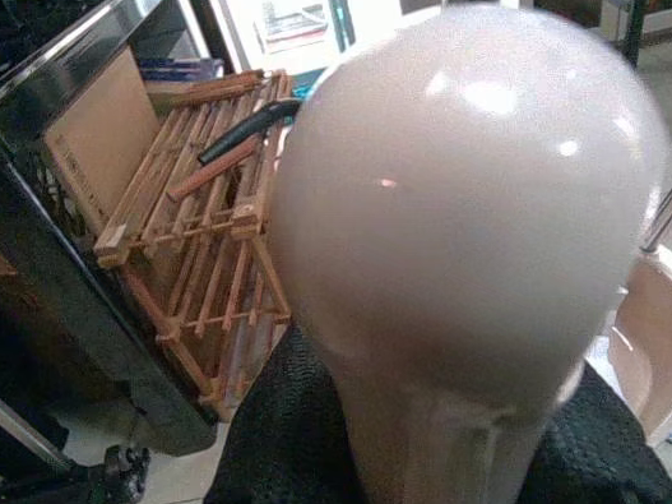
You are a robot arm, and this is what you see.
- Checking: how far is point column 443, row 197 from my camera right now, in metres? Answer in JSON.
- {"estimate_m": 0.053}
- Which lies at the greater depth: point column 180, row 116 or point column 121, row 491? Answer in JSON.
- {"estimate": "point column 180, row 116"}
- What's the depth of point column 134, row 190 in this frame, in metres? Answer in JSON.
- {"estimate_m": 0.863}
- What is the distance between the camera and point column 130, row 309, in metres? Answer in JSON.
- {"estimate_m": 0.795}
